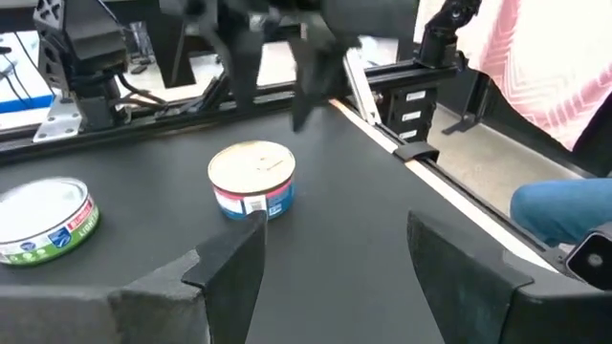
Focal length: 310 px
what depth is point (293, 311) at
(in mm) 231 mm.
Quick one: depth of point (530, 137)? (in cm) 187 cm.
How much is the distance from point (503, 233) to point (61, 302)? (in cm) 33 cm.
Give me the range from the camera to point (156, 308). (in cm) 4 cm.
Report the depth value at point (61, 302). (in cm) 3 cm.
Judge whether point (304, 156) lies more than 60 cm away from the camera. No.
